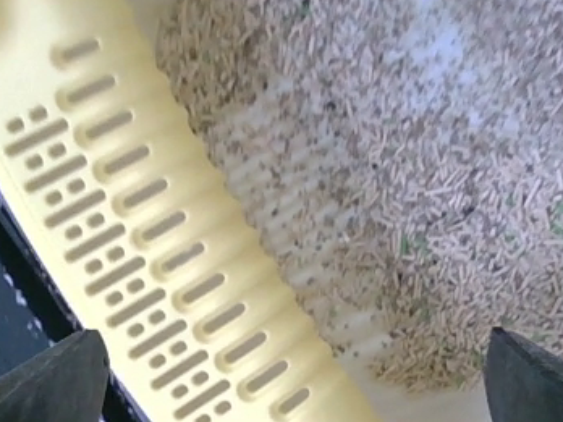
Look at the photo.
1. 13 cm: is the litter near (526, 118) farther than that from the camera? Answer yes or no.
yes
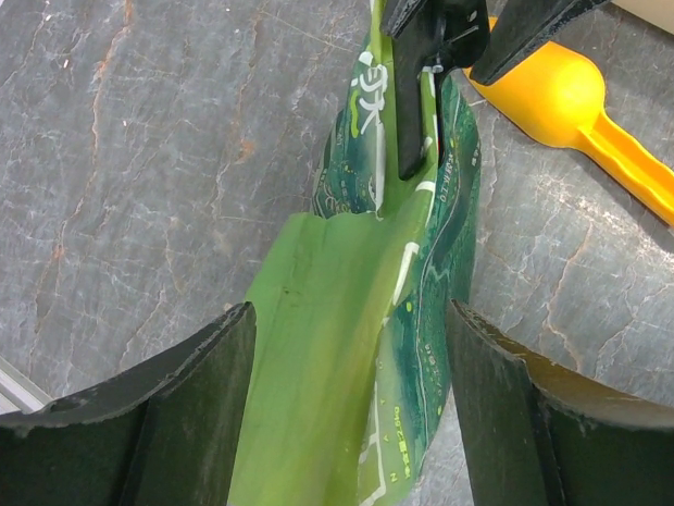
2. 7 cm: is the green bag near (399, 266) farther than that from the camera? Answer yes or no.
yes
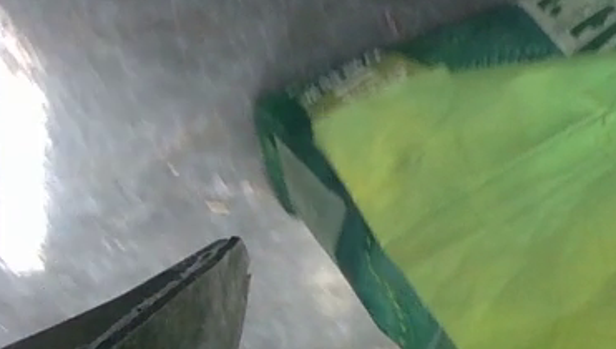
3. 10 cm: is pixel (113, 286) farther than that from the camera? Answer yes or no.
yes
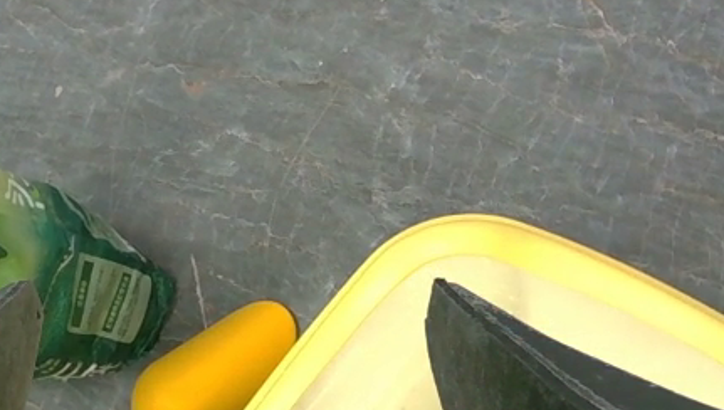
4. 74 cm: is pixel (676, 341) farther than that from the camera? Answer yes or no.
no
